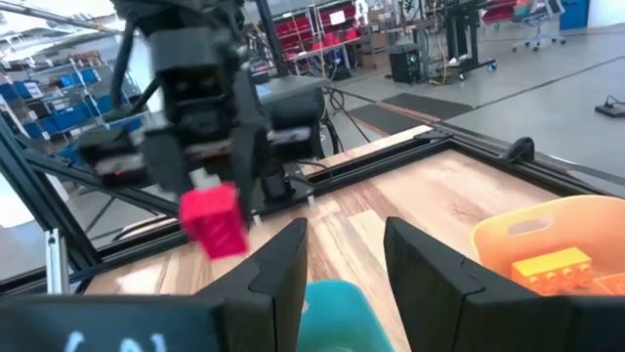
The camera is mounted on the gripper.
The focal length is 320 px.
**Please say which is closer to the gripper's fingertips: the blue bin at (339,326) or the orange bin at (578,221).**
the blue bin

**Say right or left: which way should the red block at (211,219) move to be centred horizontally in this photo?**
right

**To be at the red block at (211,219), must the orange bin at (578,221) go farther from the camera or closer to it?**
closer

